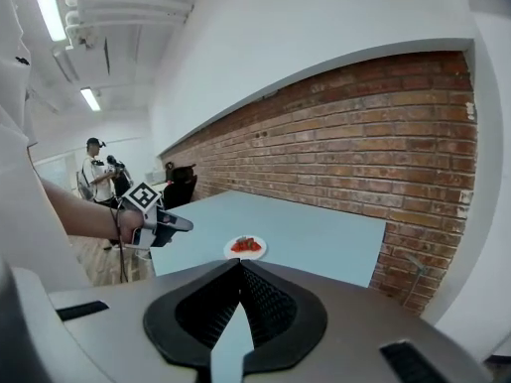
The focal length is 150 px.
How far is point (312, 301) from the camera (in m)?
0.057
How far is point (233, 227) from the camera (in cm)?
70.9
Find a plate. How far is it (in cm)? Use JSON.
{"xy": [246, 253], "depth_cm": 48.9}
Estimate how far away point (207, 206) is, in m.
1.070
